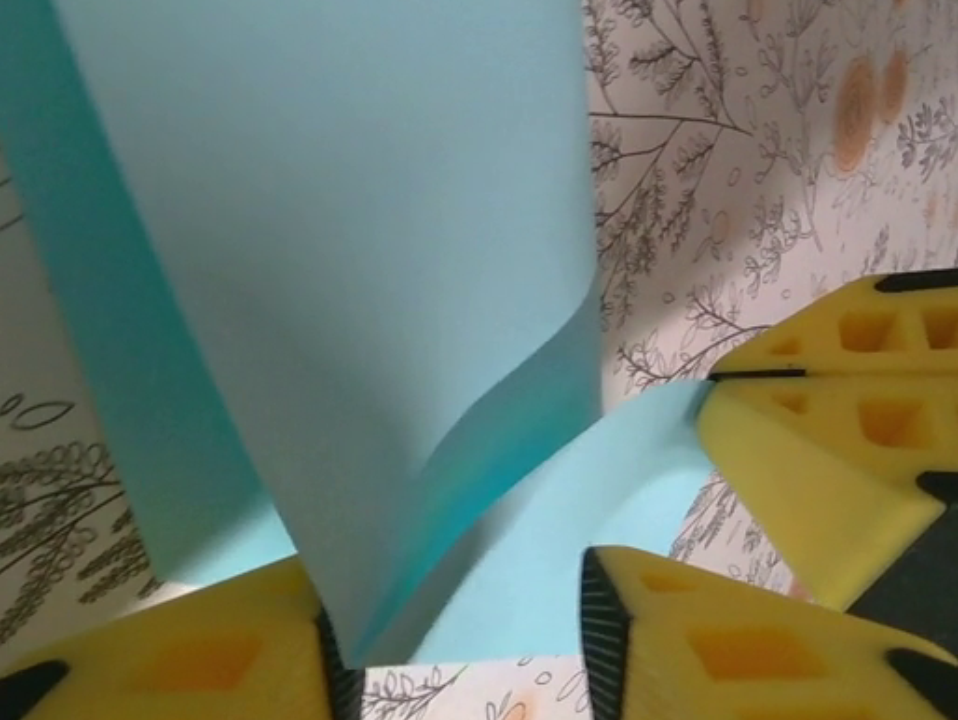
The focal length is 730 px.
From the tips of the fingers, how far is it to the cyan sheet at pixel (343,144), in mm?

59 mm

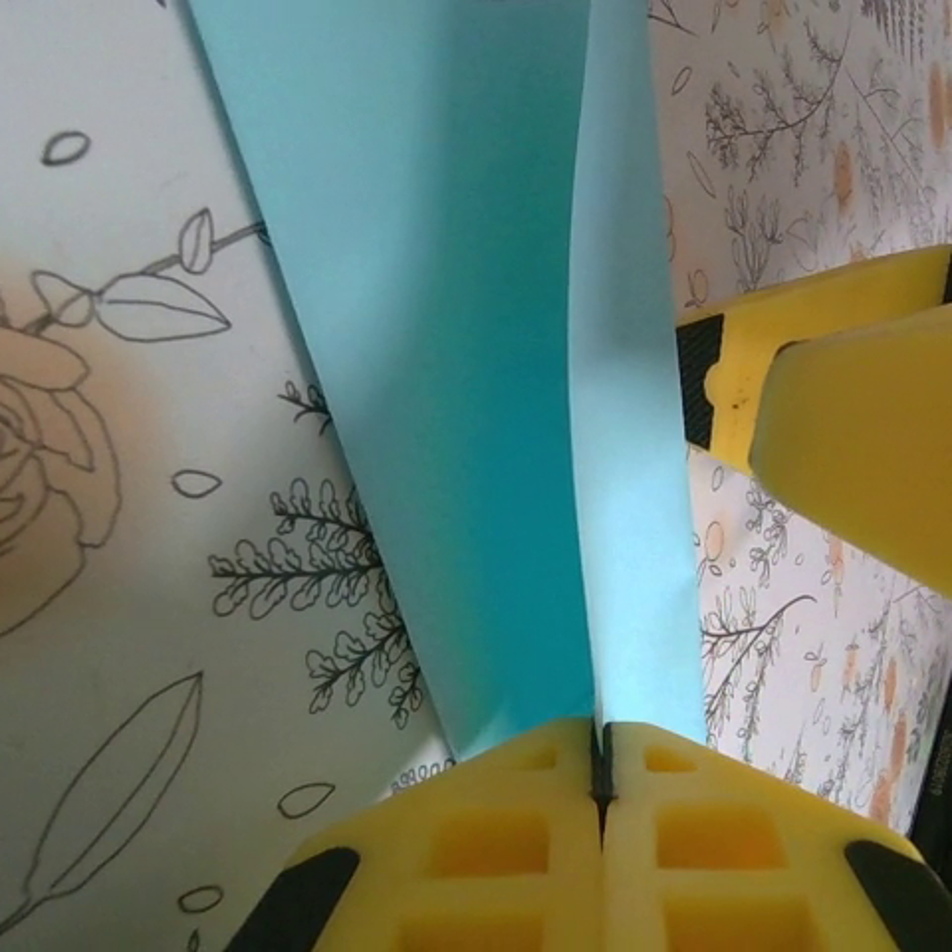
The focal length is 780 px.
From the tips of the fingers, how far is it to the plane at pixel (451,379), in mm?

49 mm

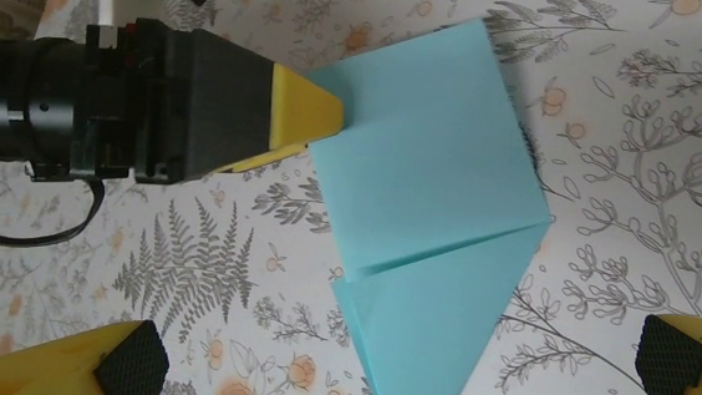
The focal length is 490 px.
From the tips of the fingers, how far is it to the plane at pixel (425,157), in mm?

141 mm

